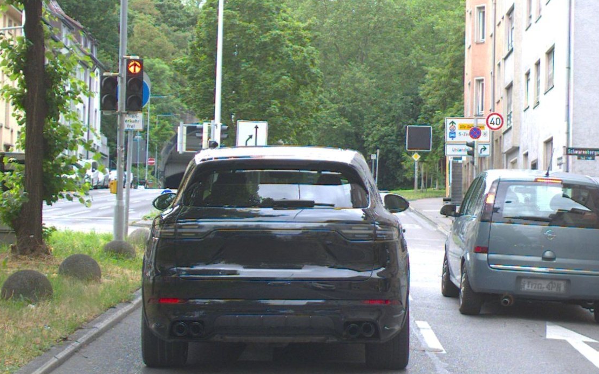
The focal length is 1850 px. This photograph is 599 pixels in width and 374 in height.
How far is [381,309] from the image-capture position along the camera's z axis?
12.6 m

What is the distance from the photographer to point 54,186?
23167 millimetres

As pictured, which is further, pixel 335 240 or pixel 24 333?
pixel 24 333

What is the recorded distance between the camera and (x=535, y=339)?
17029mm

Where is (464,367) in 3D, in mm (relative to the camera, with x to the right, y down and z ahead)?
(1275, 1386, 14233)

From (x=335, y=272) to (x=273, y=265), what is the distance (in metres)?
0.44

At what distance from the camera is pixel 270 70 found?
243 ft

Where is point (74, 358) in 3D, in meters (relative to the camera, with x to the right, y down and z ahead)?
(-1.67, 1.26, 13.74)

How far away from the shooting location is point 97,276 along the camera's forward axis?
2050cm

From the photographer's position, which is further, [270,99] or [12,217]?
[270,99]

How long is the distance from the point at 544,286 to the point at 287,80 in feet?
182

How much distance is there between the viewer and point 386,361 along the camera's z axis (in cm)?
1355

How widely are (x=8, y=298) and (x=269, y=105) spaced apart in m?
57.6

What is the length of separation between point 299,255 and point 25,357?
216 centimetres

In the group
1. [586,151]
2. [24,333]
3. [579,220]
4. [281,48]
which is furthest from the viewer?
[281,48]

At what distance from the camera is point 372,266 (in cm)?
1294

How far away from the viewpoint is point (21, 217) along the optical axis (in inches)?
910

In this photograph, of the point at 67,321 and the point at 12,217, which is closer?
the point at 67,321

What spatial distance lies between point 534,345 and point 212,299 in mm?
4493

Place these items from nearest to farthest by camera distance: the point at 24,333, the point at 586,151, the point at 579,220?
the point at 24,333
the point at 579,220
the point at 586,151

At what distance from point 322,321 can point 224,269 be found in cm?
78

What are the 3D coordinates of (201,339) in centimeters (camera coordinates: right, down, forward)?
(-71, 108, 1328)

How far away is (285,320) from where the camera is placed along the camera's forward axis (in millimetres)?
12831
